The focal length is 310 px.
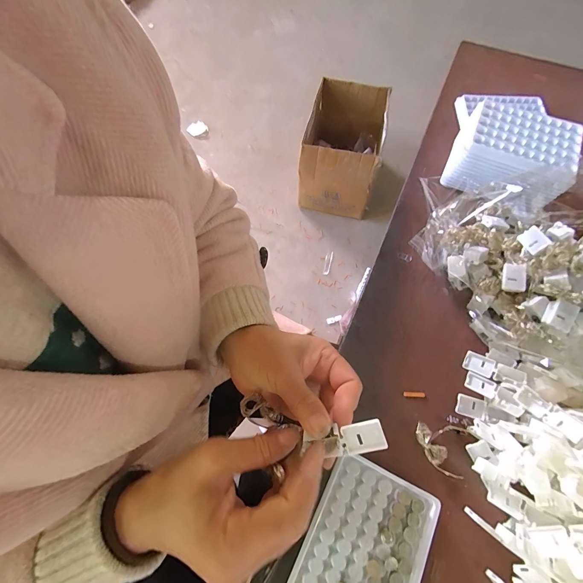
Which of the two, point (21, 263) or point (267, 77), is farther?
point (267, 77)

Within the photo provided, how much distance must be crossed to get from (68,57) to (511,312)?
403 mm

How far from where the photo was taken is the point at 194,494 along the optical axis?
18.3cm

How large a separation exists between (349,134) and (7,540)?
1.509 m

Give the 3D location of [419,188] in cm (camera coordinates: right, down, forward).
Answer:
(18.1, -14.7, 43.4)

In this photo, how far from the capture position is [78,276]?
0.174 m

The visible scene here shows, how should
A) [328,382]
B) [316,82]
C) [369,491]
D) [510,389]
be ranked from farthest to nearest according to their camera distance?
[316,82] → [510,389] → [369,491] → [328,382]

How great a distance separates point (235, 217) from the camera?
1.183 feet

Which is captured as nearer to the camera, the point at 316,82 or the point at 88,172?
the point at 88,172

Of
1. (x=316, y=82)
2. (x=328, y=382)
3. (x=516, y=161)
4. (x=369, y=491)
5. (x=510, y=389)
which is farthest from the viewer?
(x=316, y=82)

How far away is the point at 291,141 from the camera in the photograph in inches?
57.43

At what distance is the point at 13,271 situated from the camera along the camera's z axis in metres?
0.168

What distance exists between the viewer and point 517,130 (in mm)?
384

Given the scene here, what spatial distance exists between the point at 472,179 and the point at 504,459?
12.84 inches

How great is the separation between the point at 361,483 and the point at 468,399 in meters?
0.140

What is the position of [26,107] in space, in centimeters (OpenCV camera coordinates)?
(-13.8, -9.6, 15.9)

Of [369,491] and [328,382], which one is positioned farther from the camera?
[369,491]

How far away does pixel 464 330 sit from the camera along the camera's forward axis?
13.98 inches

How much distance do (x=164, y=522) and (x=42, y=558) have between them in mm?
89

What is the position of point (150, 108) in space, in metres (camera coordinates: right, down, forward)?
(-0.094, -0.122, 0.204)

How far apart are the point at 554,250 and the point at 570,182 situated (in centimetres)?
13.5

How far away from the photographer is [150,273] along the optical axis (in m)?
0.220

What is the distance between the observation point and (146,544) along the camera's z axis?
0.197 metres
